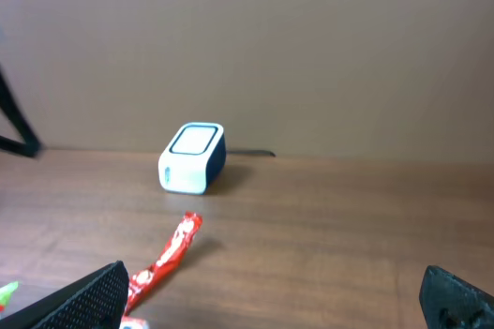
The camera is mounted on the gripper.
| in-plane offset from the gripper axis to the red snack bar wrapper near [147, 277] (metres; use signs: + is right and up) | (-0.139, -0.174) |
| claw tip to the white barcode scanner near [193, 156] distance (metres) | 0.434 |
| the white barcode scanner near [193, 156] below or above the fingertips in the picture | above |
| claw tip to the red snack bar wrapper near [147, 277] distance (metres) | 0.283 |
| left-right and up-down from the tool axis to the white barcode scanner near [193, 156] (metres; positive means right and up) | (-0.137, -0.121) |
